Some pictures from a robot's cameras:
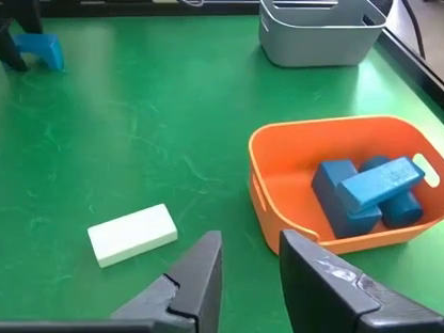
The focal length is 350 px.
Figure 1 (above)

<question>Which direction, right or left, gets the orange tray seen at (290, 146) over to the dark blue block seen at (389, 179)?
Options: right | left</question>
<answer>right</answer>
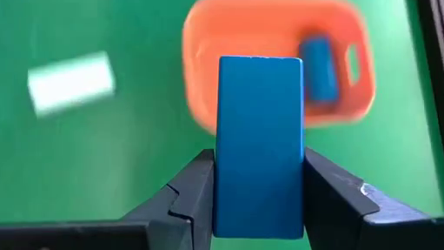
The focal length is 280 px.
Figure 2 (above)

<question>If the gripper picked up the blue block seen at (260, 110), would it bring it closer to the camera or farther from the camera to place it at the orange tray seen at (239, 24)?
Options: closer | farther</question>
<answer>farther</answer>
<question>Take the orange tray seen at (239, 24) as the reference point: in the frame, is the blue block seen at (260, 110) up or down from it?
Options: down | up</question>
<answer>down</answer>
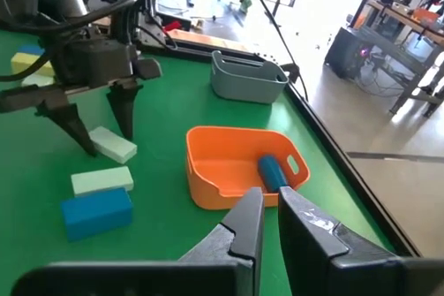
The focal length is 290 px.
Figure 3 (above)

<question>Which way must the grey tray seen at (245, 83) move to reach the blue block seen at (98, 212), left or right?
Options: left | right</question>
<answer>left</answer>
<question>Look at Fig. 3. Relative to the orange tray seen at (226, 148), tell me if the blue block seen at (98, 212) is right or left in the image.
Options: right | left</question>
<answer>left</answer>
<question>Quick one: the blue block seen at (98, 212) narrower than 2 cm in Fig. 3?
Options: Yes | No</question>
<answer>No</answer>
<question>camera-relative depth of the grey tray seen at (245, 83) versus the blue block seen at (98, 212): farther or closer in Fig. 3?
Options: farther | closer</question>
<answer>farther</answer>
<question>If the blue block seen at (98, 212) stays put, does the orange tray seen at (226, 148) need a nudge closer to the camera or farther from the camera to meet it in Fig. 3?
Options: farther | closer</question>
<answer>closer</answer>
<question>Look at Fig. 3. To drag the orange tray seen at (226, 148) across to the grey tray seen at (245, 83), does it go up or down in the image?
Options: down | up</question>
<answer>up</answer>
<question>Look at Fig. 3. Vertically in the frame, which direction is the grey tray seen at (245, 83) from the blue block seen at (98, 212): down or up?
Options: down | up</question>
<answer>up</answer>
